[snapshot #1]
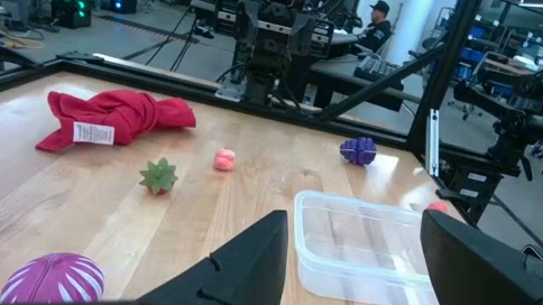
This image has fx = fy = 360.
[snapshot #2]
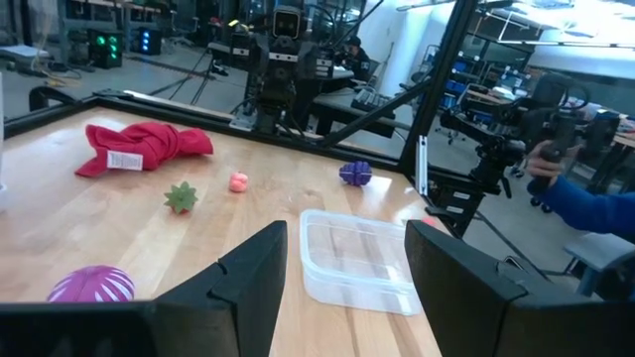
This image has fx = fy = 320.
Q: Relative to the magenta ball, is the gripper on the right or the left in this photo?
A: right
